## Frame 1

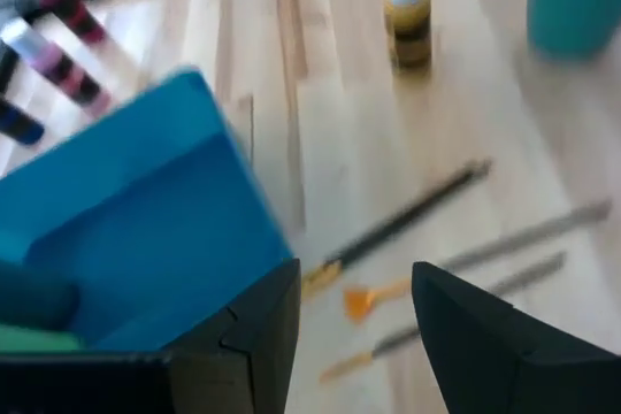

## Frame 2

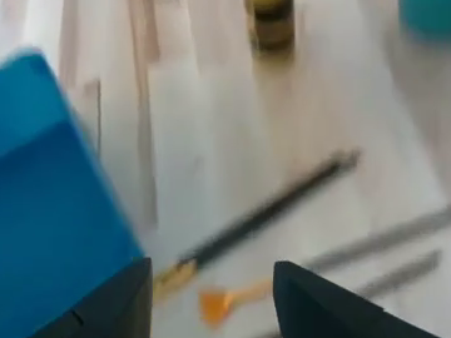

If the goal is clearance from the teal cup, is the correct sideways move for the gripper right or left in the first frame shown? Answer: Left.
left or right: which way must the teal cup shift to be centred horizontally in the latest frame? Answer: Left.
